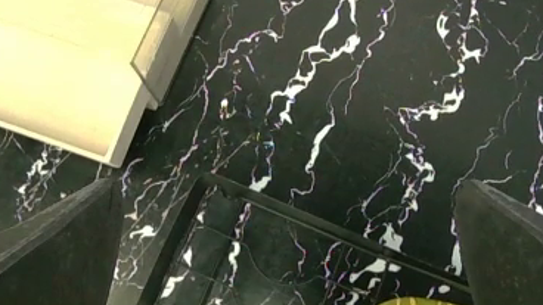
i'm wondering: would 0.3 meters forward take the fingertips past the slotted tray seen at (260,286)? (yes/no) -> Yes.
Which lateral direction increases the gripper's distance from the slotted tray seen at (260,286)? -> right
